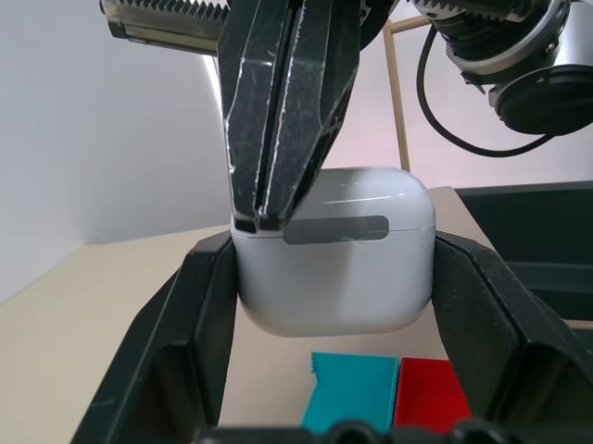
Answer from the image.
From where the camera stands, is the spot at x=377, y=230 or the spot at x=496, y=366 closer? Answer in a sentence.
Of the spot at x=377, y=230 and the spot at x=496, y=366, the shallower in depth is the spot at x=496, y=366.
Please give distance of the spot at x=306, y=71 from the spot at x=311, y=118. Round it. Answer in a sentence.
Measured in 3D, the distance from the spot at x=306, y=71 to the spot at x=311, y=118 is 1 cm.
Could you work out the distance between the spot at x=377, y=230 and the spot at x=568, y=337? Round it. Answer in a sentence.
The estimated distance from the spot at x=568, y=337 to the spot at x=377, y=230 is 4 cm.
dist the spot at x=282, y=57 to the spot at x=497, y=331? Round it. Answer in a sentence.
A straight line from the spot at x=282, y=57 to the spot at x=497, y=331 would be 6 cm long.
What is the depth value of the spot at x=282, y=57? Round it. Answer in a sentence.
The spot at x=282, y=57 lies at roughly 7 cm from the camera.
If I'm looking through this camera, how far away is the spot at x=568, y=337? Round it. Answer in a sentence.
The depth of the spot at x=568, y=337 is 6 cm.
Tell me the distance between the camera and the spot at x=497, y=331. Round it. Answer in a sentence.
The estimated depth of the spot at x=497, y=331 from the camera is 6 cm.
the spot at x=306, y=71 further than 10 cm from cam
No
